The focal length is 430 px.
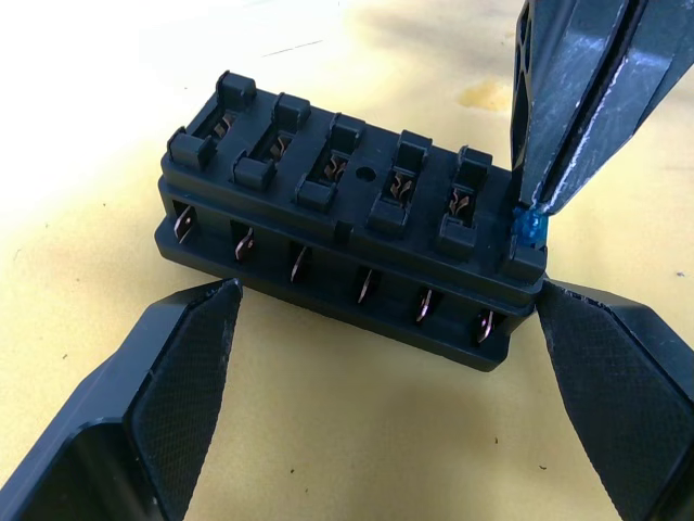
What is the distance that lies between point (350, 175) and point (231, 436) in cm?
6.8

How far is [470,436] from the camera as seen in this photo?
10.6cm

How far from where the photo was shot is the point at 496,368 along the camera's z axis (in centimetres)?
11.7

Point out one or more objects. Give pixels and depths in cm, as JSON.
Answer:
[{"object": "small blue fuse", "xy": [528, 229], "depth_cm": 9.7}]

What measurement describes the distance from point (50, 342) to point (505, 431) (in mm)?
116

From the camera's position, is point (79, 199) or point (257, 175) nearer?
point (257, 175)

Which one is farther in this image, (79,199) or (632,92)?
(79,199)

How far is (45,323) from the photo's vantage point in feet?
0.353

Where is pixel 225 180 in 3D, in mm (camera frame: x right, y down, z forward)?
(-29, -18, 100)

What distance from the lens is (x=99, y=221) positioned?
0.126 meters

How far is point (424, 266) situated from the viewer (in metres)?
0.096

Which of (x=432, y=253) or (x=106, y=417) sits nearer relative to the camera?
(x=106, y=417)

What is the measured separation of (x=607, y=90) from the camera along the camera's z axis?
0.256 feet

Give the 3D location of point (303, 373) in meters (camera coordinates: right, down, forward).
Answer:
(-0.012, 0.030, 0.111)

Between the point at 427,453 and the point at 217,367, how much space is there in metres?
0.054

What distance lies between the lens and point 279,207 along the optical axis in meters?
0.098

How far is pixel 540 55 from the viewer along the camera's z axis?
0.268ft
